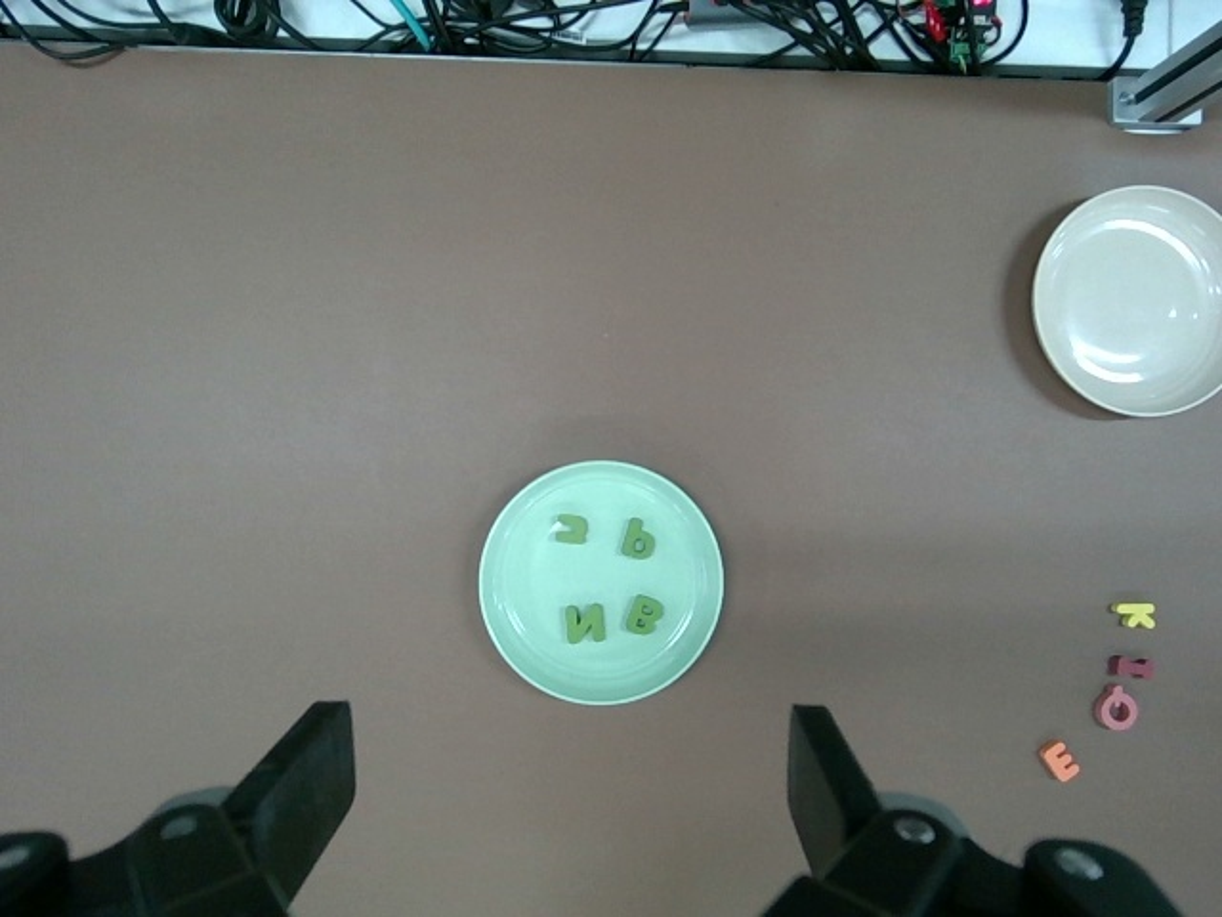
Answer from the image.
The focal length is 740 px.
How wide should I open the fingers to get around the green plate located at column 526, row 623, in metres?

0.202 metres

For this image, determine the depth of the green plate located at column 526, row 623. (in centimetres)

62.1 centimetres

